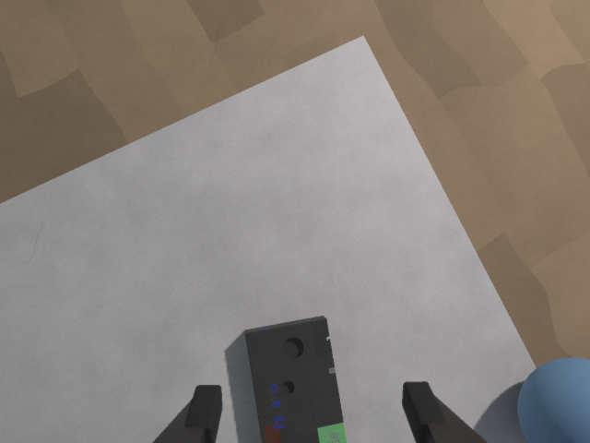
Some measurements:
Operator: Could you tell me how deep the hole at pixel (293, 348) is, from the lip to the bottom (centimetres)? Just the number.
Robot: 0.3
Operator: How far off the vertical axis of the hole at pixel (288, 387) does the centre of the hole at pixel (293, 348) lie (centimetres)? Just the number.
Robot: 2.3
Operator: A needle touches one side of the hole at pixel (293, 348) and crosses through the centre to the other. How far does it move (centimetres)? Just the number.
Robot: 1.2
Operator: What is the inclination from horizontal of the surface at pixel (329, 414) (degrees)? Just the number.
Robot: 0
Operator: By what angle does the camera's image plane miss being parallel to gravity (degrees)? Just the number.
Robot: 82
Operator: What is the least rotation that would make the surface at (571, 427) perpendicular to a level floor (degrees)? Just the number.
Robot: 41
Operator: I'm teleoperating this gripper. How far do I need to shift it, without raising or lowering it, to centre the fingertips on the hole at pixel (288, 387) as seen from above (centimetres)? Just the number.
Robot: 3.0
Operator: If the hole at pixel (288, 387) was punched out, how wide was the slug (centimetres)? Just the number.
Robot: 0.8
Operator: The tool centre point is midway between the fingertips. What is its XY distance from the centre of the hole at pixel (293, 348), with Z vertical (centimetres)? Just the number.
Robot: 1.0
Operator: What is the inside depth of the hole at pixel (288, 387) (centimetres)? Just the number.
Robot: 0.3
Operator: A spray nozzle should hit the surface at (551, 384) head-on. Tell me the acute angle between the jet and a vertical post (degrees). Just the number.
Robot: 76
